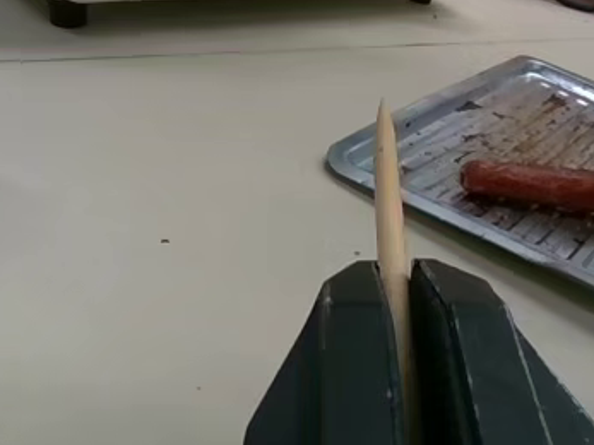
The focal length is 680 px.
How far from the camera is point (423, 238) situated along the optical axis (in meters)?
0.246

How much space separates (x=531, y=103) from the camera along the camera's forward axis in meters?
0.382

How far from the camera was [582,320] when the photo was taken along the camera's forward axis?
0.732ft

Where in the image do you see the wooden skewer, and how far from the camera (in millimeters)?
(384, 180), 126 millimeters

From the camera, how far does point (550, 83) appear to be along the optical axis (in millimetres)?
421

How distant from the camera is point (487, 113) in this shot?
359 mm

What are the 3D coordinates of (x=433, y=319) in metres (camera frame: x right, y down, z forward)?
(0.016, 0.011, 0.077)

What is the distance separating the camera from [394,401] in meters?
0.064

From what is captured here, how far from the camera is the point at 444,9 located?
0.533 meters

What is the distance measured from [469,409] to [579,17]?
0.625m

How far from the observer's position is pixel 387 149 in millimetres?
144

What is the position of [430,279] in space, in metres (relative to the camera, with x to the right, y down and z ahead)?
(0.017, 0.007, 0.084)

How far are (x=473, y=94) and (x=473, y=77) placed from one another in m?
0.021
